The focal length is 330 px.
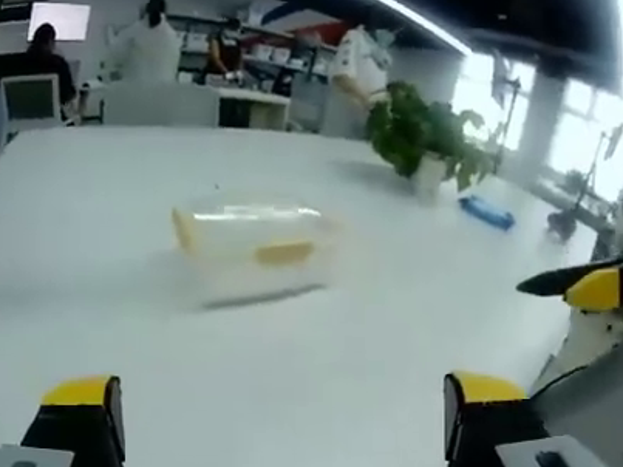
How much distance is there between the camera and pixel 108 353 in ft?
0.733

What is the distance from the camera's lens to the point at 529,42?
11.631ft

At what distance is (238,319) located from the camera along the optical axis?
0.310 meters

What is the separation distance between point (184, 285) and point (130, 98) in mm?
938

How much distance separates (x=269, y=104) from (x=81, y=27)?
7.447 feet

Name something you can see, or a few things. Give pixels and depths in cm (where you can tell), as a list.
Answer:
- leafy potted plant [425, 133]: 77.7 cm
- big white table [243, 365]: 26.0 cm
- clear plastic container [249, 249]

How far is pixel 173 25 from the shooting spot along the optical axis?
389.9 centimetres

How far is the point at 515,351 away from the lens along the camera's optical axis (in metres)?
0.346

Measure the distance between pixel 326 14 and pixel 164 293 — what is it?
623.2 centimetres

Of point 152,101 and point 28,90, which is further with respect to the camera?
point 28,90

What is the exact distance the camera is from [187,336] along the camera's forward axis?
27.2 cm

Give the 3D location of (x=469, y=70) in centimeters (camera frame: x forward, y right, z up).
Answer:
(471.5, 279.6, 278.1)

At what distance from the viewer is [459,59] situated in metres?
4.785

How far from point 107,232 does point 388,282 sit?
38.8 centimetres

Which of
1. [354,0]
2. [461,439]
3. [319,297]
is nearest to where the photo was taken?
[461,439]

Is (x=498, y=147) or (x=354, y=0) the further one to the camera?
(x=354, y=0)

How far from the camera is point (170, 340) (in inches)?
10.26

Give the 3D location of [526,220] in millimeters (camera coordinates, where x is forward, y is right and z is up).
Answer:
(1011, 787, 43)
